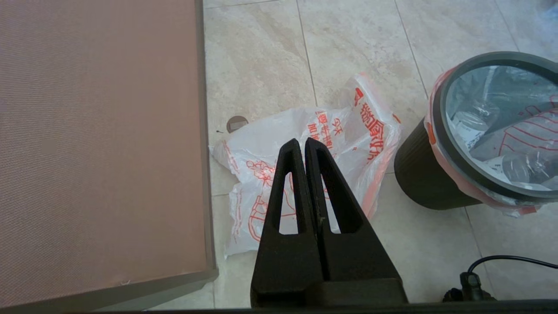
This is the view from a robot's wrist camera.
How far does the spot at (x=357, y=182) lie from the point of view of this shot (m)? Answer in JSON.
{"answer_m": 0.57}
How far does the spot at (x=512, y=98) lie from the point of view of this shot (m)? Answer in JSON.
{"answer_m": 0.53}
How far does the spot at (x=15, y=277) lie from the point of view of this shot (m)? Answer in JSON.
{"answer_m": 0.23}
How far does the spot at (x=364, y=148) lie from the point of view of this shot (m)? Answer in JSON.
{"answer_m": 0.56}
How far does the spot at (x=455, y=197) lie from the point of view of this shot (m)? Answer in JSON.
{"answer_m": 0.55}
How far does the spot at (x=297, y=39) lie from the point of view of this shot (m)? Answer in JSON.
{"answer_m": 0.87}
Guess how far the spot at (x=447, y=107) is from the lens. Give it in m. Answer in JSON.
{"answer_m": 0.53}
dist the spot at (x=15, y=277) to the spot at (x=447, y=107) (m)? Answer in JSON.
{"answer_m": 0.64}
